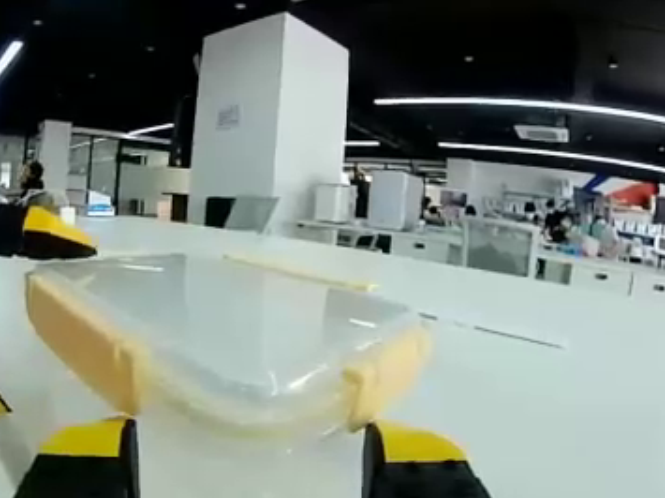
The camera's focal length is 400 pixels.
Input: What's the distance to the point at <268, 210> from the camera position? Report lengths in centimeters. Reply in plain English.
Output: Relative to the camera, the point at <268, 210> sits at a depth of 189.4 centimeters.
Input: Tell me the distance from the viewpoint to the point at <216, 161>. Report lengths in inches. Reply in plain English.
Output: In this image, the depth of the point at <216, 161> is roughly 130.7 inches.
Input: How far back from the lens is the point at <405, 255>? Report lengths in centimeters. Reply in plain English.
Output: The distance from the camera to the point at <405, 255> is 252.5 centimeters.
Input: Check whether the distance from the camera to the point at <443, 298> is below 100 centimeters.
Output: yes
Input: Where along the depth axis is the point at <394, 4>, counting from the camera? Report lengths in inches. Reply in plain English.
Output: Seen from the camera, the point at <394, 4> lies at a depth of 114.9 inches.
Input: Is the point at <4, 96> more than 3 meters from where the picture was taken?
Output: yes
